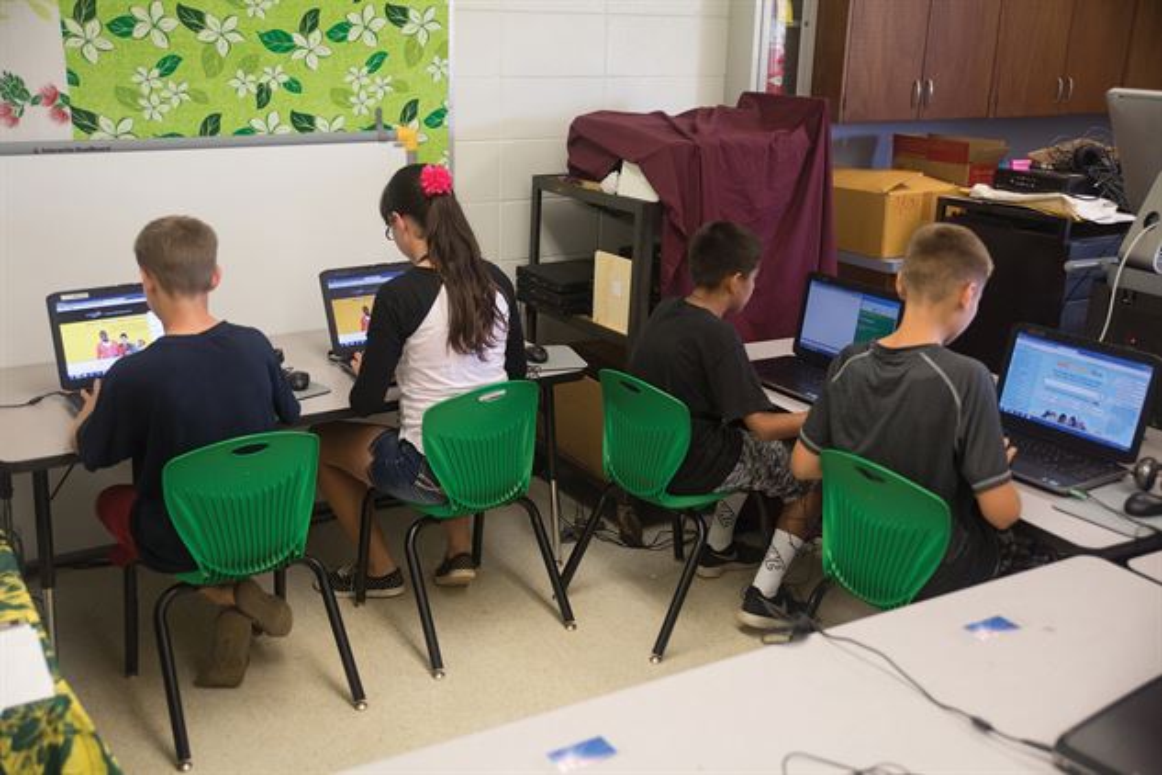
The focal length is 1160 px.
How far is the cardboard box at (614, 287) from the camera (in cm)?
382.2
